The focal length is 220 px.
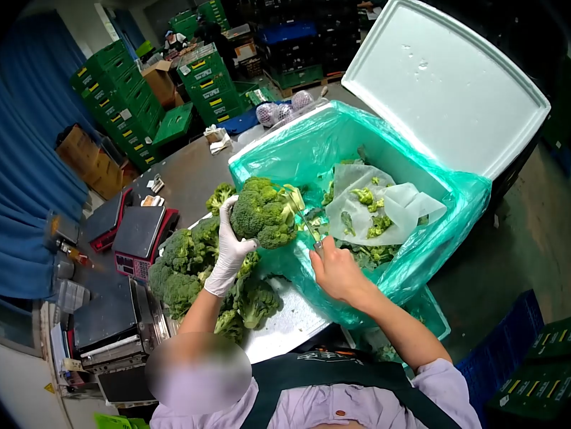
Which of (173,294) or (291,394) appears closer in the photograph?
(291,394)

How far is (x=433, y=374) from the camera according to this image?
8.24 inches

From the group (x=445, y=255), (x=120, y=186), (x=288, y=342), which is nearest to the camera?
(x=445, y=255)

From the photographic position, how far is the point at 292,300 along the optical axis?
0.599 meters

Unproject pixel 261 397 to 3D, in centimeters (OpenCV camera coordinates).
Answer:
(-3.3, 24.7, 21.9)

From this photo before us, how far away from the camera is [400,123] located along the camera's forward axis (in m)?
0.542

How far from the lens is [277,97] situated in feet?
7.150

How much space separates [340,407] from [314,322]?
36.0cm

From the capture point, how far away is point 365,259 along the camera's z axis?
0.488 metres

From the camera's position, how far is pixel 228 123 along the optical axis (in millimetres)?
1089

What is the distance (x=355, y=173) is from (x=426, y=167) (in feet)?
0.691

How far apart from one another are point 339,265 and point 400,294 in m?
0.161

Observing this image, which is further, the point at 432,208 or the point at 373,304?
the point at 432,208

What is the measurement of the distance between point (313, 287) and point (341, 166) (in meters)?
0.364

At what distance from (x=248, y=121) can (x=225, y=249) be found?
88.3 cm

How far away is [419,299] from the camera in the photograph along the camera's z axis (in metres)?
1.017

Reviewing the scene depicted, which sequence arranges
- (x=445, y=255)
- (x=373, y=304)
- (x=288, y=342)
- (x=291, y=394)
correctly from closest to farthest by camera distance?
(x=291, y=394)
(x=373, y=304)
(x=445, y=255)
(x=288, y=342)

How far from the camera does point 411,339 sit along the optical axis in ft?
0.866

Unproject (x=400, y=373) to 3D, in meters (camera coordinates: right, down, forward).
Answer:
(0.189, 0.259, 0.252)

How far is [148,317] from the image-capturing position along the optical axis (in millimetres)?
564

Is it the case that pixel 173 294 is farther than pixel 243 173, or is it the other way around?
pixel 243 173

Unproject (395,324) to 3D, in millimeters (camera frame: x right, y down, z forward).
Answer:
(170, 168, 276)

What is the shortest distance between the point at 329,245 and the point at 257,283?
0.263m
